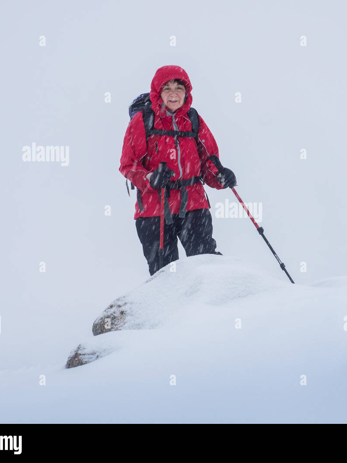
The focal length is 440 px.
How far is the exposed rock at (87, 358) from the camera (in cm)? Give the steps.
Endpoints: (65, 364), (109, 351)
Physical span ≈ 33.9 cm
Apparent span = √((109 - 65)² + (364 - 351)²) = 46 px
Distance from the camera = focal length × physical span / apparent span = 440 × 33.9 / 46 = 324.3 cm
